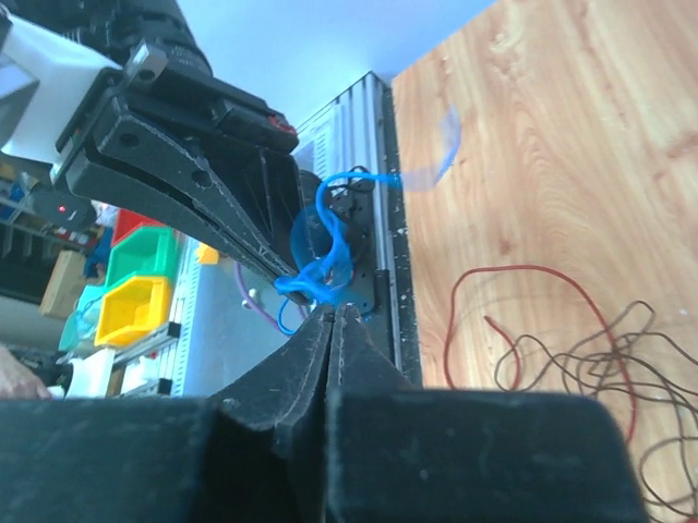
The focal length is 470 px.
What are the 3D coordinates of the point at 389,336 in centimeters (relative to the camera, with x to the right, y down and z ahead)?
(4.7, 8.5, 53.5)

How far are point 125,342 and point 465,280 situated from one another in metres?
0.81

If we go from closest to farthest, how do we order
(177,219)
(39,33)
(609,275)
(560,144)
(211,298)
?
(39,33) → (177,219) → (609,275) → (560,144) → (211,298)

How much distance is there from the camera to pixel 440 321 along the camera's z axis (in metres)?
0.49

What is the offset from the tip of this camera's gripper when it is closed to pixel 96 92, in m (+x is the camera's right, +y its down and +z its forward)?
(-0.097, -0.086, 0.040)

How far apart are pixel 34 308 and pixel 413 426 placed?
4.65 metres

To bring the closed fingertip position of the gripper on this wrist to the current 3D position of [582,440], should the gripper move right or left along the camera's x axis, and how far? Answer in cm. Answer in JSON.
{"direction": "right", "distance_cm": 2.1}

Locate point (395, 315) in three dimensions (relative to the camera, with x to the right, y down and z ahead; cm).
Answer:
(5.3, 6.2, 54.0)

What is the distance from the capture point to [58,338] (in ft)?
13.00

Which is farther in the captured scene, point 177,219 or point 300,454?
point 177,219

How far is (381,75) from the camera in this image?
0.75 meters

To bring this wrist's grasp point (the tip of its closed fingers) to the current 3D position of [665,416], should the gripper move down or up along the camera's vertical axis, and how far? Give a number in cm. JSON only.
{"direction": "down", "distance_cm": 9.2}

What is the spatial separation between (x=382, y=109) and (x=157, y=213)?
1.785ft

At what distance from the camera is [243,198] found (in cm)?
22.9

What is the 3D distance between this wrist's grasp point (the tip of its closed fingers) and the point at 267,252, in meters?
0.08

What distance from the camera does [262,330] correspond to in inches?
27.85

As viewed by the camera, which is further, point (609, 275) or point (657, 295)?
point (609, 275)

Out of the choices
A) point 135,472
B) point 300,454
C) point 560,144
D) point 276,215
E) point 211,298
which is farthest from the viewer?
point 211,298

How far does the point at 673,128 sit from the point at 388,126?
36.5cm

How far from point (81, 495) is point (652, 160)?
1.522 feet

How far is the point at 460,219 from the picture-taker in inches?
20.39

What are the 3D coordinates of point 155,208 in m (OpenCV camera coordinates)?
(-0.088, -0.024, 0.212)

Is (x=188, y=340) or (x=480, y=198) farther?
(x=188, y=340)

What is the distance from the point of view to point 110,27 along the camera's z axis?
227 mm

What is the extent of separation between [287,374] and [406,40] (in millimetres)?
713

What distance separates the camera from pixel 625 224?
1.278 ft

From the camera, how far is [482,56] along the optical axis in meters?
0.58
